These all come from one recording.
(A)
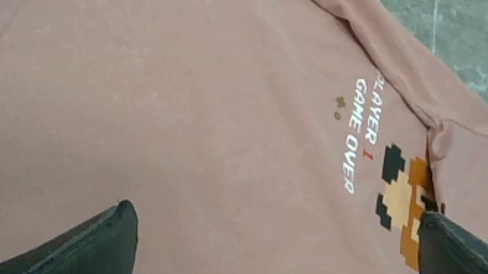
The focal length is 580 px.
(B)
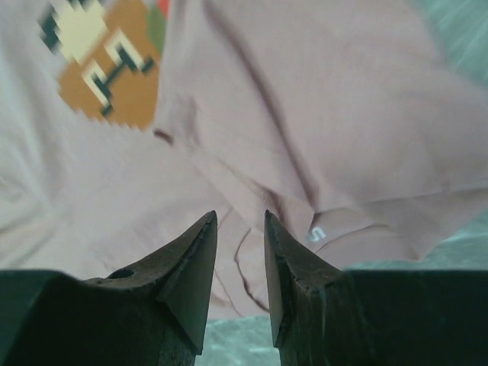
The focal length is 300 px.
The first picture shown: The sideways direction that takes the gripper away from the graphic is left.
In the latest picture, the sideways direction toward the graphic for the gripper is left.
